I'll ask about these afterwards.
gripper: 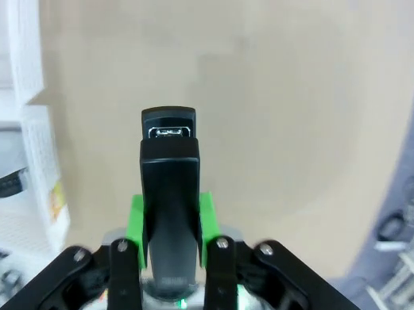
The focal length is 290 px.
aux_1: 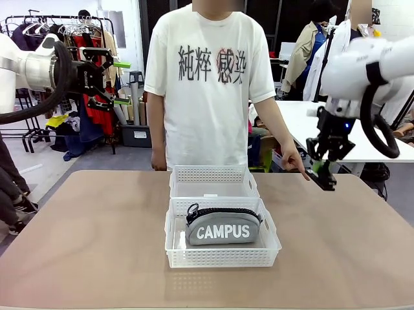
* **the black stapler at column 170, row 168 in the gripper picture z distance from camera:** 119mm
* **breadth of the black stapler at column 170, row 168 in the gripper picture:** 24mm
